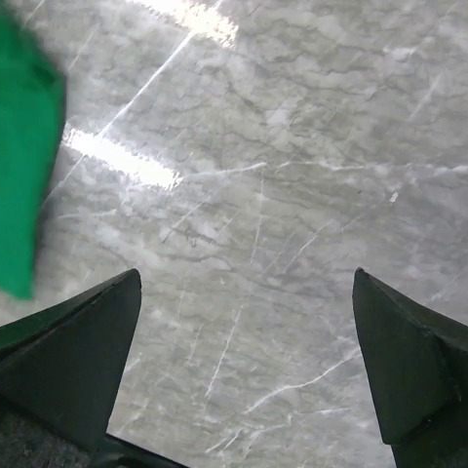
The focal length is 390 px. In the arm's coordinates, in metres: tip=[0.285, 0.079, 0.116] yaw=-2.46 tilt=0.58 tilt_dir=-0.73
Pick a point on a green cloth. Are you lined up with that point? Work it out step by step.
Green cloth: pixel (2, 92)
Spot straight below the gripper: (268, 211)
Gap right in the image ≈ -0.169 m
Gap up in the image ≈ 0.076 m
Image right, in the arm's axes = (cos(yaw), sin(yaw)) = (cos(-2.46), sin(-2.46)) = (-0.777, -0.630)
Image up, in the arm's axes = (-sin(yaw), cos(yaw)) = (0.630, -0.777)
Move = gap right · image right + gap up · image up = -0.169 · (-0.777, -0.630) + 0.076 · (0.630, -0.777) = (0.179, 0.047) m
Goal = tip + move = (0.285, 0.079) + (0.179, 0.047) = (0.464, 0.126) m
Distance to move = √(0.179² + 0.047²) = 0.185 m
Lined up (within 0.02 m)? 0.185 ≥ 0.02, so no
